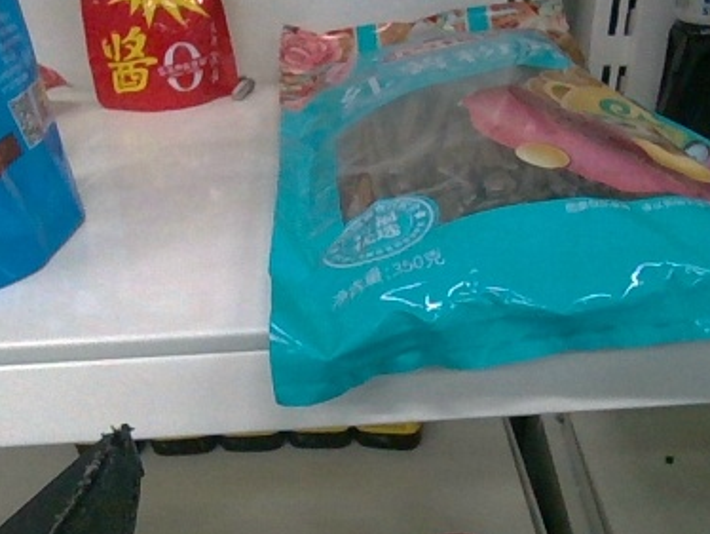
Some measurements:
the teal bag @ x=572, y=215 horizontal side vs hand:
right
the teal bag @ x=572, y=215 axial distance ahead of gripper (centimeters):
15.4
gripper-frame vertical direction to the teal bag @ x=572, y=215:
down
